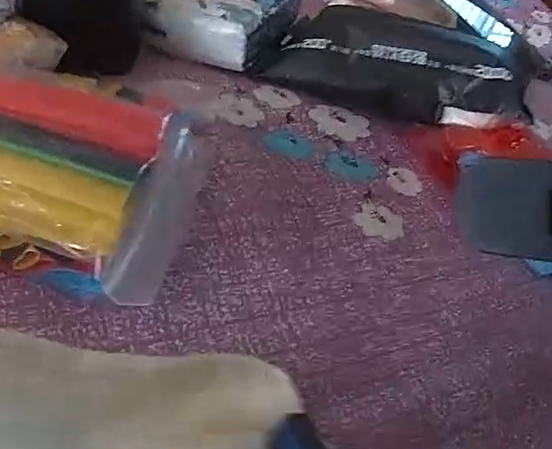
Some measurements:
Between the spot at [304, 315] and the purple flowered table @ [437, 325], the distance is 4.9 cm.
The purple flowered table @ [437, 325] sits 17.2 cm from the camera.
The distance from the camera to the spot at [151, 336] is 13.7 cm.
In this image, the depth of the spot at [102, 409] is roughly 9.7 cm.
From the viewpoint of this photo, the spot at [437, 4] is 29.6 cm away.
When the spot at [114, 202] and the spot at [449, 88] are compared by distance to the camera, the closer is the spot at [114, 202].
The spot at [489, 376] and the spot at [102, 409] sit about 12.9 cm from each other.
